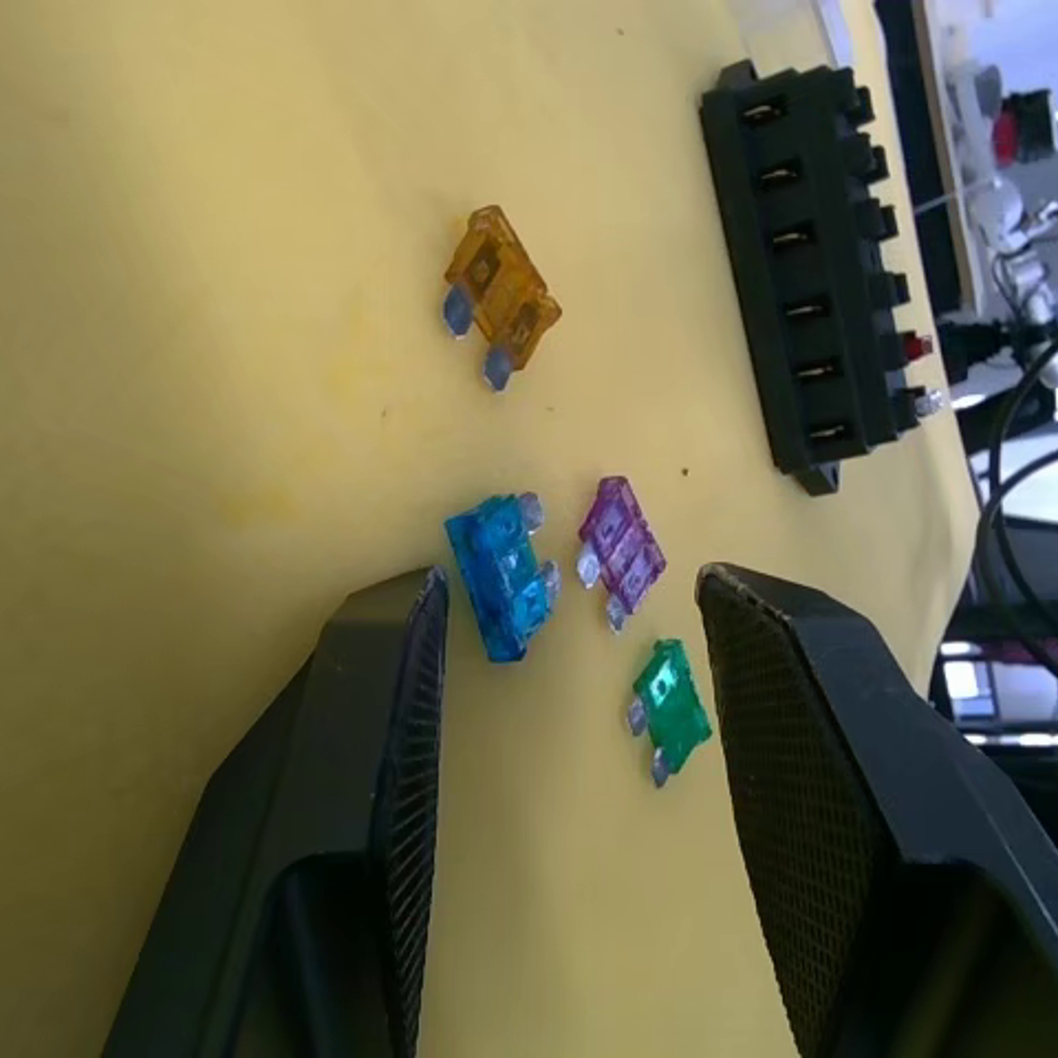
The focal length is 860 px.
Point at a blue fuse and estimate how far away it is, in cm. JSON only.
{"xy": [501, 578], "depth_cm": 10.5}
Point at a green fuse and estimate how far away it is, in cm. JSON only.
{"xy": [673, 704], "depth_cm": 14.1}
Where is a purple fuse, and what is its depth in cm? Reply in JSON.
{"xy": [618, 545], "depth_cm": 13.6}
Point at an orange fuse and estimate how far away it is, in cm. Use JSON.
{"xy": [501, 292], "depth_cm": 11.6}
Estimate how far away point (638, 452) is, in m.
0.15
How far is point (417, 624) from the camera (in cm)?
7.9
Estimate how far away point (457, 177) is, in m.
0.12
